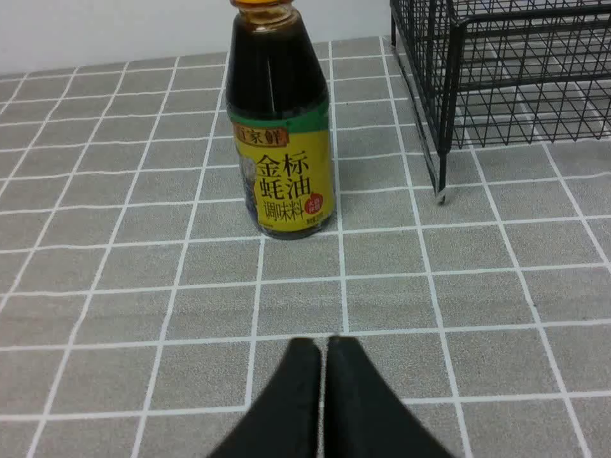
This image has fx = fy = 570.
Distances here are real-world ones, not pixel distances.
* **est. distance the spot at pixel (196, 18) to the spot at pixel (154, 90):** 83 millimetres
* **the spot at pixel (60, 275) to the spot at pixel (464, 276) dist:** 233 millimetres
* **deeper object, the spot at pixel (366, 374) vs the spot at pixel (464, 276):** The spot at pixel (464, 276)
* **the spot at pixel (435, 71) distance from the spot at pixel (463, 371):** 185 millimetres
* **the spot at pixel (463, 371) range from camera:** 272 millimetres
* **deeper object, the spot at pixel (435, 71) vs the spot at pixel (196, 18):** The spot at pixel (196, 18)
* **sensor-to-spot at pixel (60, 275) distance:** 339 millimetres
